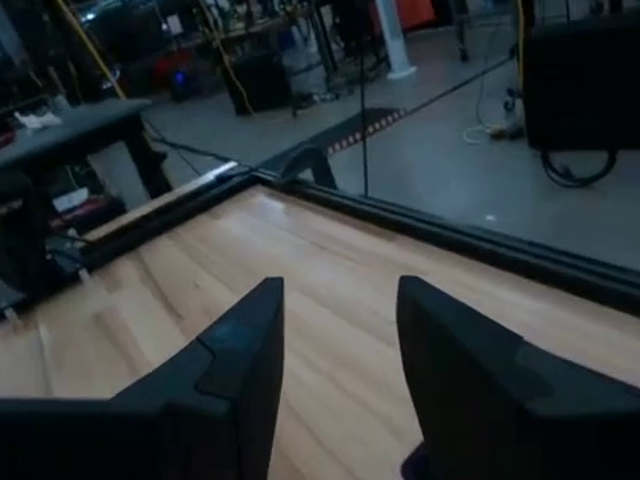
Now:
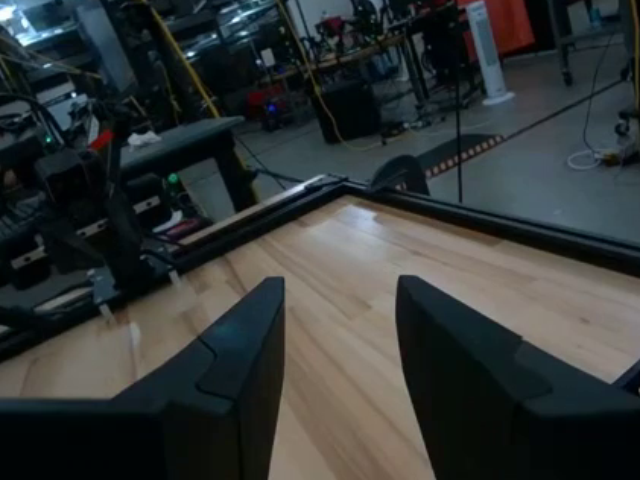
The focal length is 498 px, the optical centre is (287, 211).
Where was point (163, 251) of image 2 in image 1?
[70, 248]
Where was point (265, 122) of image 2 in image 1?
[173, 92]
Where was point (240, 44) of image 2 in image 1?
[144, 8]
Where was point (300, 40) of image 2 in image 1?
[207, 7]
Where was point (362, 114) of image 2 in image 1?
[272, 86]
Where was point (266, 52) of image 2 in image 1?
[172, 18]
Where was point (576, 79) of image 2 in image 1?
[471, 56]
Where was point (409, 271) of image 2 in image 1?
[318, 267]
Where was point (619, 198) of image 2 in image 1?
[506, 170]
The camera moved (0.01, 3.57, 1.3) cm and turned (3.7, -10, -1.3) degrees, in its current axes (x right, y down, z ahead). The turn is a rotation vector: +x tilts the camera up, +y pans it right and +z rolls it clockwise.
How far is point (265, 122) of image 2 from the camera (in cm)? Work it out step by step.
In image 1: (173, 92)
Lens distortion: small
Corrected for the turn = (173, 92) rotated by (-3.7, 10, 1.3) degrees = (265, 126)
Shift in y = 126 − 122 = 4 px, too small to triangulate
Depth ≈ 524.6 cm
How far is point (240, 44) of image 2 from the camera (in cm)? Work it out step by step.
In image 1: (144, 8)
Lens distortion: small
Corrected for the turn = (144, 8) rotated by (-3.7, 10, 1.3) degrees = (241, 48)
Shift in y = 48 − 44 = 4 px, too small to triangulate
Depth ≈ 505.7 cm
